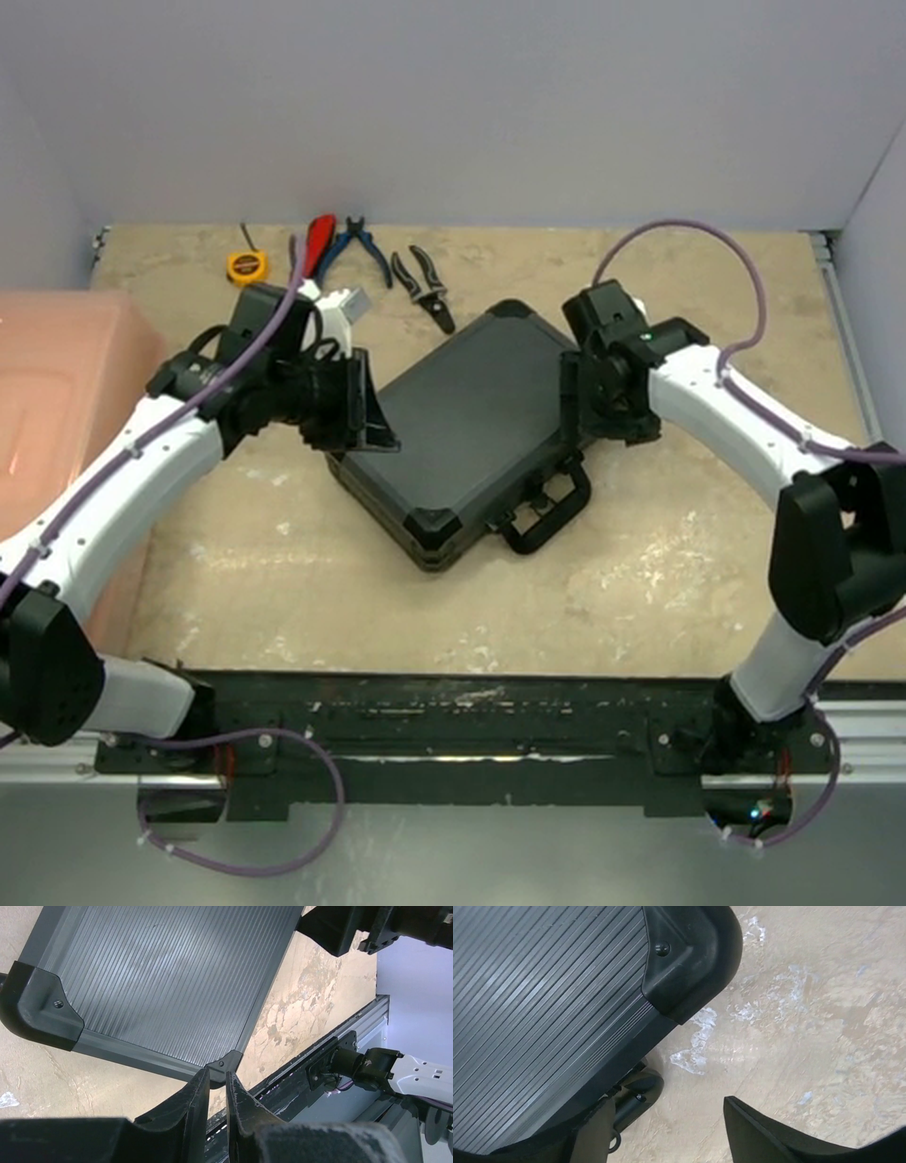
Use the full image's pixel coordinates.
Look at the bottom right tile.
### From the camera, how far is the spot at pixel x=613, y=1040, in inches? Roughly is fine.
Roughly 5 inches.

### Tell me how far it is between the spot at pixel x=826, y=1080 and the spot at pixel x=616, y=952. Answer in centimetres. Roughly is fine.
Roughly 22 centimetres.

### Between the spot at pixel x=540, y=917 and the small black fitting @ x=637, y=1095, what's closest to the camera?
The spot at pixel x=540, y=917.

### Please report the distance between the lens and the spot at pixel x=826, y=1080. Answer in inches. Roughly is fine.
Roughly 10 inches.

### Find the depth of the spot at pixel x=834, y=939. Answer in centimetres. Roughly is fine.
Roughly 22 centimetres.

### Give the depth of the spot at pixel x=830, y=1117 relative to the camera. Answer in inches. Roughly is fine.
Roughly 11 inches.

